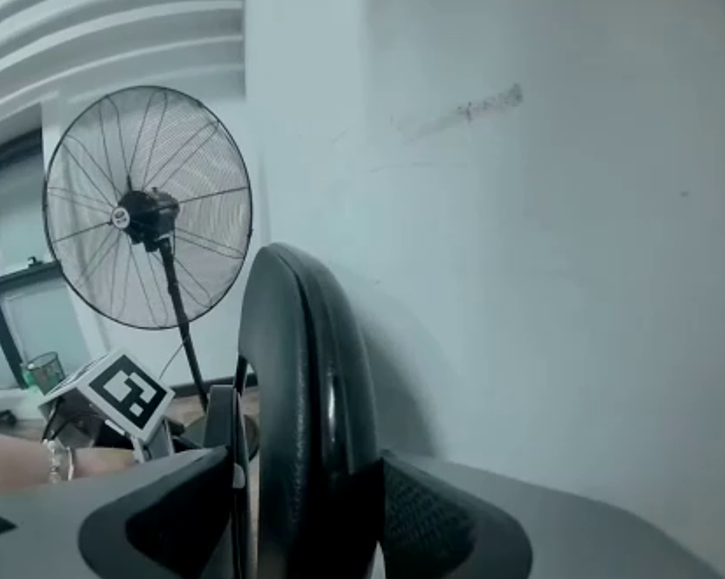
Does the point at (484,151) or the point at (177,397) sit farther from the camera? The point at (177,397).
Give the depth of the point at (442,210) relative to the camera. 0.139 m.
Distance from camera to the point at (485,265): does it exceed 0.05 m? True or false? True.
At what distance from the camera does the point at (498,431) appear? 0.113 m.
How far does the camera sit from the point at (105,455)? 0.116 m.
distance camera the point at (503,195) 0.105 m.
Can you estimate how far the point at (484,151) is from the point at (498,431)? 0.123 m.
